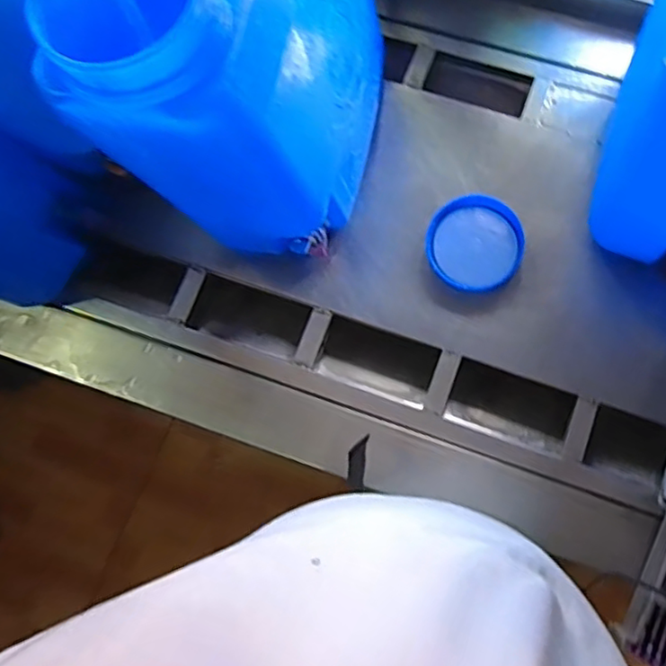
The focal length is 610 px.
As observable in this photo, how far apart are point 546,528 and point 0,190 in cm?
69.6

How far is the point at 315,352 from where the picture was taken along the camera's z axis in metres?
0.761

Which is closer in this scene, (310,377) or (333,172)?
(333,172)

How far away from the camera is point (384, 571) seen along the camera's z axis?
34.4 cm

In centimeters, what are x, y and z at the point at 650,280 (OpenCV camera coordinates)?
(38.4, -6.3, 66.1)

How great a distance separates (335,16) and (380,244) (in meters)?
0.295

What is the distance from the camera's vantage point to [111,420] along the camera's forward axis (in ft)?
4.697

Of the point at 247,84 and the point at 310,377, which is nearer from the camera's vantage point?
the point at 247,84

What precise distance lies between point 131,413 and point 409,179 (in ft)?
2.957

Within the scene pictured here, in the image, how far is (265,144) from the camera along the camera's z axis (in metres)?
0.506

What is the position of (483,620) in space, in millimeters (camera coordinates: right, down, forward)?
(75, 136, 292)

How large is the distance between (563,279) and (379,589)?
0.501m

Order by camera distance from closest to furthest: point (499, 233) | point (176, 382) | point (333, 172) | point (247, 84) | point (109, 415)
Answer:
point (247, 84)
point (333, 172)
point (499, 233)
point (176, 382)
point (109, 415)

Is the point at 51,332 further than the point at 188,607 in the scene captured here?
Yes

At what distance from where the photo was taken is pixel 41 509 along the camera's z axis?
1.456 metres

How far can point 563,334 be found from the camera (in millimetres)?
690

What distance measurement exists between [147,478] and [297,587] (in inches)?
45.03

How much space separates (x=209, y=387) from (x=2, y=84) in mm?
376

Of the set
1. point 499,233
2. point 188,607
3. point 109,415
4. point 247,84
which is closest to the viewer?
point 188,607

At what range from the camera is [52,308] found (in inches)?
33.33

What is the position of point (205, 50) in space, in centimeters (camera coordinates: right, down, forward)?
(-8.0, -19.2, 42.2)

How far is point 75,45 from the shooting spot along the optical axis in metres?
0.479

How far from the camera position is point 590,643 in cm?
36.0
